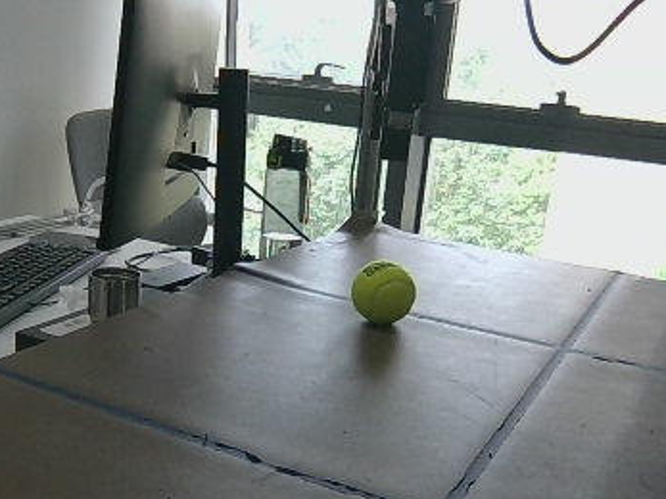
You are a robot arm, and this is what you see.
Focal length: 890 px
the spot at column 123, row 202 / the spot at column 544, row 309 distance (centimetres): 50.6
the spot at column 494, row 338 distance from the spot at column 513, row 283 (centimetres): 24.7
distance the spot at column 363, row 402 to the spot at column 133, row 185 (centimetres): 44.9
